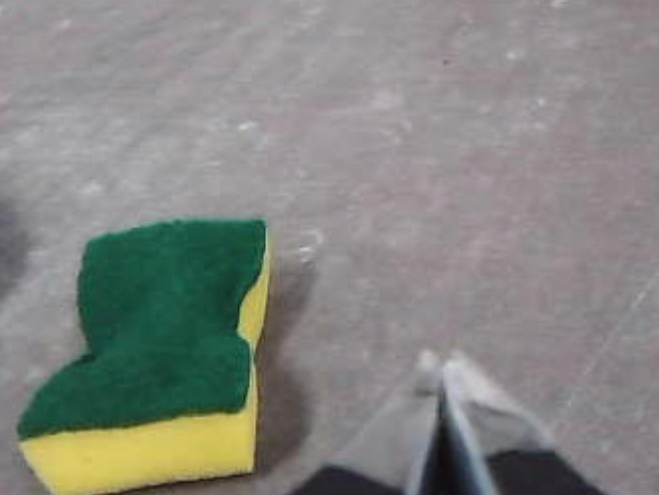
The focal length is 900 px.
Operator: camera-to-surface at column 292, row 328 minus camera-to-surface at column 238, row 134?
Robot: -0.138 m
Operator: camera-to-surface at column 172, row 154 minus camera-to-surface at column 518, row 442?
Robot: 0.367 m
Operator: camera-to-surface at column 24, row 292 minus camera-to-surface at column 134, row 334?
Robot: 0.089 m
